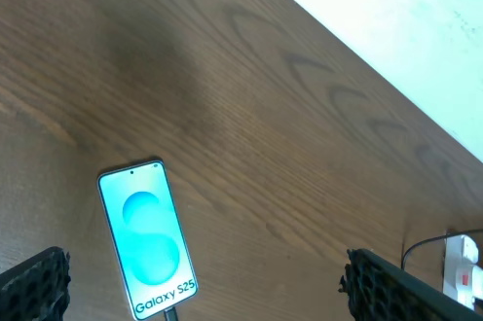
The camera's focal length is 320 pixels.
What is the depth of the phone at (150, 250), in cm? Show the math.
Real size: about 14.5 cm
Endpoints: (127, 167), (167, 307)
Size in the image = sqrt((167 - 127)^2 + (307 - 167)^2) = 146 px
Distance from the camera = focal length * real size / size in the image = 320 * 14.5 / 146 = 31.8 cm
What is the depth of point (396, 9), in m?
0.455
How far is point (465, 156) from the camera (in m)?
0.678
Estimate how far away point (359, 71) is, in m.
0.542
